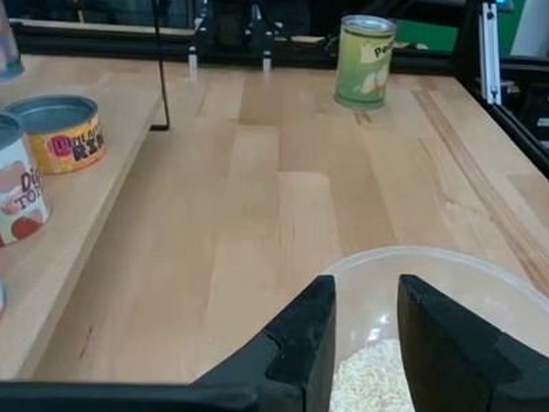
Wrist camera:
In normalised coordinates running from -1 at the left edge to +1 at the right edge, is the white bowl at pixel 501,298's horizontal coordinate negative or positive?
positive

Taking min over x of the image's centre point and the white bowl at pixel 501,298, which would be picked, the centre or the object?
the centre

